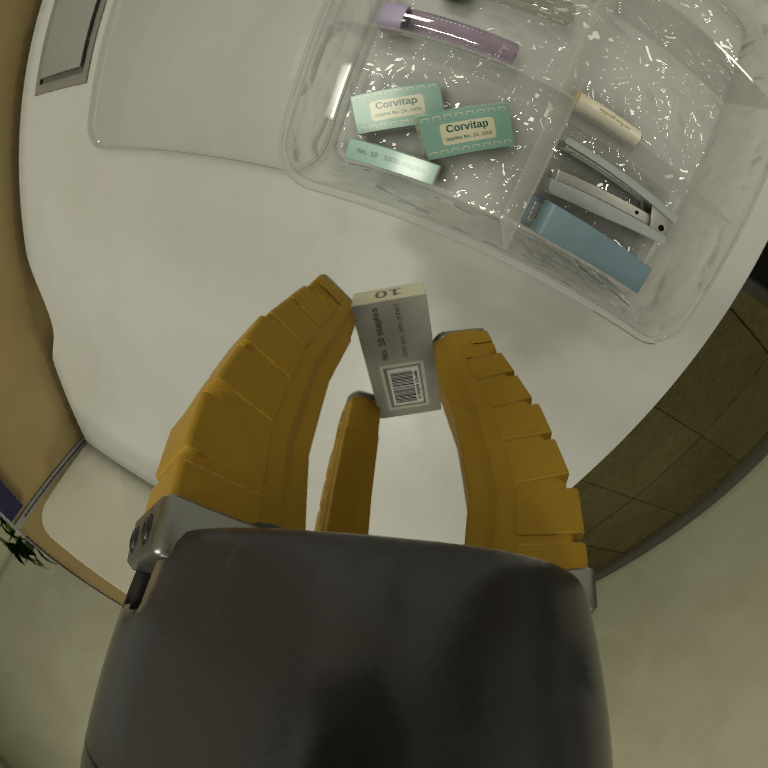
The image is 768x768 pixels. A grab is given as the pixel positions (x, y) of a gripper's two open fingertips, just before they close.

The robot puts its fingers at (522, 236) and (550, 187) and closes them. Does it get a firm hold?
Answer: Yes

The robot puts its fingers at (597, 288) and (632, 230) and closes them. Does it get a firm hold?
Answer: Yes

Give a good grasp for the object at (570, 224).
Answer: [[571, 267], [601, 214]]

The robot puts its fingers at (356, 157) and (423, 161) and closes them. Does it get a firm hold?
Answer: No

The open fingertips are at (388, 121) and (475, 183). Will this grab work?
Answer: Yes

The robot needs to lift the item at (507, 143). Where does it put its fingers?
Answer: [[419, 105], [449, 196]]

